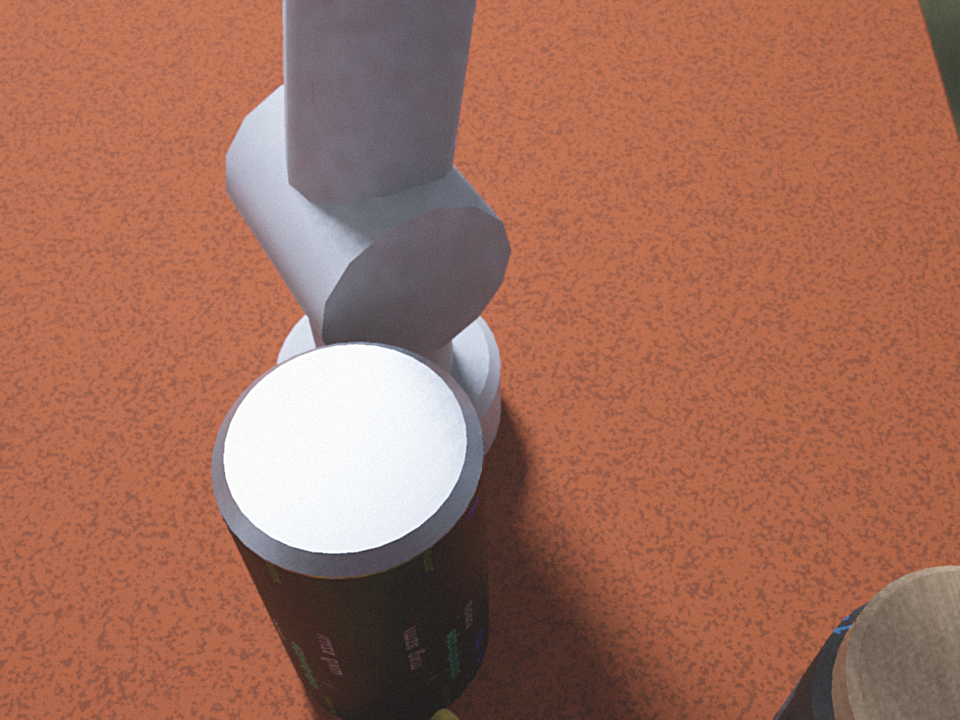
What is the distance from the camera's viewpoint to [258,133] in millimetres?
299

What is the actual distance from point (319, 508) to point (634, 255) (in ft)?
0.796

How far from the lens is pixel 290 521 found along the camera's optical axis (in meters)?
0.237

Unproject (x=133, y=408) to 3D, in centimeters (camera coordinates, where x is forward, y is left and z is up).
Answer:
(40.3, 13.4, -1.9)

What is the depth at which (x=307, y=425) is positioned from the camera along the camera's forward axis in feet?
0.827

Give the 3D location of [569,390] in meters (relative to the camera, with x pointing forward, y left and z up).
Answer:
(0.404, -0.035, -0.012)

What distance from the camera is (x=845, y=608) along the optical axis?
0.350m

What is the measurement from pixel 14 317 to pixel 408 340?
21.1cm

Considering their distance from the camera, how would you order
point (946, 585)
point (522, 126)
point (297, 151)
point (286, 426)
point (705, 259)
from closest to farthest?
1. point (946, 585)
2. point (286, 426)
3. point (297, 151)
4. point (705, 259)
5. point (522, 126)

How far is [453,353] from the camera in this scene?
372 mm

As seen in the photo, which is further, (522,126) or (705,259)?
(522,126)

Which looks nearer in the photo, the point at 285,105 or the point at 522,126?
the point at 285,105

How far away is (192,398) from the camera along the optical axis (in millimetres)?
405

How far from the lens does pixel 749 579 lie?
35.7 centimetres

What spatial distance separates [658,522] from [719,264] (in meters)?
0.127

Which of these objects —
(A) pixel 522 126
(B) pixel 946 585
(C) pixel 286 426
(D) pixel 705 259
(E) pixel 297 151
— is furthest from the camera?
(A) pixel 522 126

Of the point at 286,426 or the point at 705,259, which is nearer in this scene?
the point at 286,426

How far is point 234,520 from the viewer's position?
24.0 centimetres

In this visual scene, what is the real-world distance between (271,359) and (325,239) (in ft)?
0.487

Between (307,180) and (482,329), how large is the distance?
0.384ft

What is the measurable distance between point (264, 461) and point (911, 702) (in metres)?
0.148

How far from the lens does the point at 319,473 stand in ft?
0.801

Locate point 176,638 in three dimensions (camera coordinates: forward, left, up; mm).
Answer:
(348, 102, -93)
